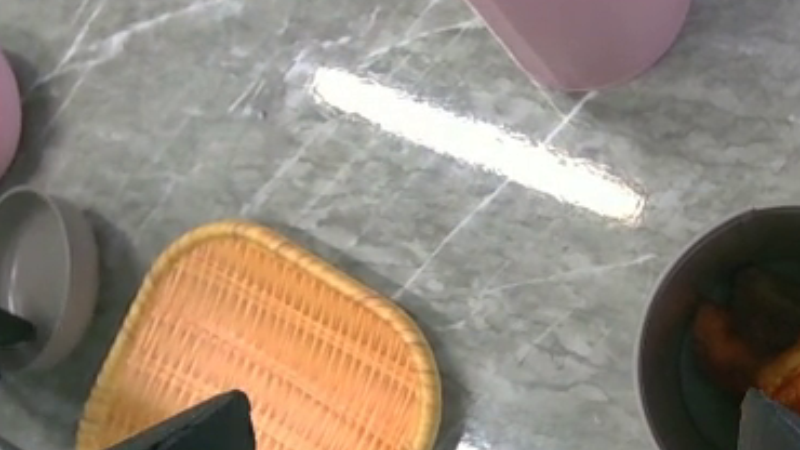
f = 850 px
the square woven orange-yellow tray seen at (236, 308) lateral side vs the fingertips: left
lateral correction for the pink cup seen at (587, 1): right
TCP to the pink cup seen at (587, 1) along tool axis (metres): 0.234
